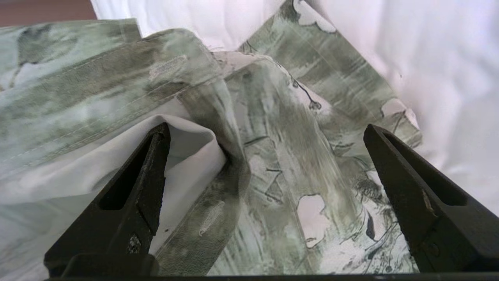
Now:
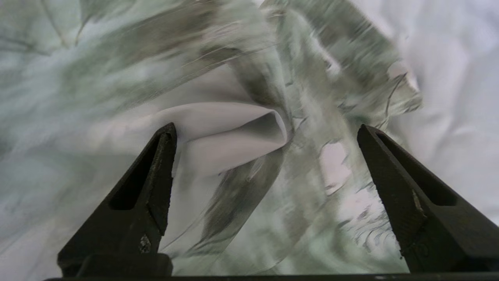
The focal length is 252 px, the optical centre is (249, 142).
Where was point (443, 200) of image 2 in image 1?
on the gripper
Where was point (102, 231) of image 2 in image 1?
on the gripper
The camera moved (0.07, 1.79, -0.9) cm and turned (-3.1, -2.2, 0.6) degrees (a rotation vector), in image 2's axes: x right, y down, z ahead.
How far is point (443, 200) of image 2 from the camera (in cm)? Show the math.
Same point in image 1: it moves with the camera, so can't triangulate
Estimated depth ≈ 7.9 cm
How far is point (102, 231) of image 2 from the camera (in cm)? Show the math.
Same point in image 1: it moves with the camera, so can't triangulate
Estimated depth ≈ 6.7 cm
